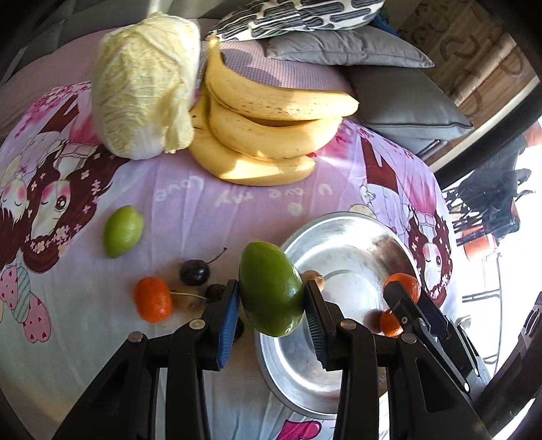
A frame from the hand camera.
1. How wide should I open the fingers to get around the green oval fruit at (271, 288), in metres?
0.04 metres
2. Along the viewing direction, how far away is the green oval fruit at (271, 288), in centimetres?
10 centimetres
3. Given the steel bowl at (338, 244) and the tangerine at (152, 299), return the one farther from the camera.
the steel bowl
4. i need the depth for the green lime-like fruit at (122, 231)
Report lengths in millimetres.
155 millimetres
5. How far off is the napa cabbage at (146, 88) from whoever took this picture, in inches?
4 inches
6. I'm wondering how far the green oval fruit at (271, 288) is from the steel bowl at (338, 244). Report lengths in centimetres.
16 centimetres
